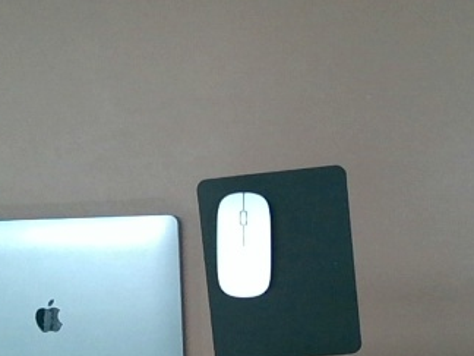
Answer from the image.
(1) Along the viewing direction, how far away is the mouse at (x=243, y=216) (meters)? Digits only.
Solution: 0.62
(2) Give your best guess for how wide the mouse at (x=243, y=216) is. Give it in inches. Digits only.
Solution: 2
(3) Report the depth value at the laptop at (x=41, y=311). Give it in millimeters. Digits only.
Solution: 639
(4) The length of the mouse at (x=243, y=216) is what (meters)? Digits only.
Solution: 0.12
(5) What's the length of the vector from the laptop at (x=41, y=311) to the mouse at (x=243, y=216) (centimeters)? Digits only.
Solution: 25
